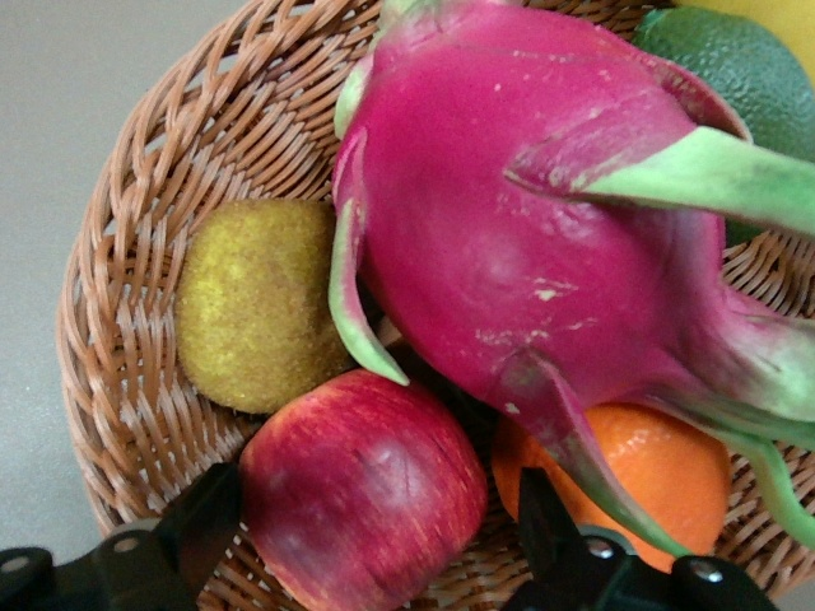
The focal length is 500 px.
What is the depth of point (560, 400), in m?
0.114
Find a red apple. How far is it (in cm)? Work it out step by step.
Position in the image: (363, 491)
Edge pixels: (267, 565), (454, 420)
Size in pixels = √((454 − 267)² + (565 − 420)²) = 237 px
True size ≈ 6.5 cm
Distance = focal length × true size ÷ size in pixels = 500 × 6.5 ÷ 237 = 13.7 cm
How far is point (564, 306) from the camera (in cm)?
10.4
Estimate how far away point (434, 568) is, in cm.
13.2
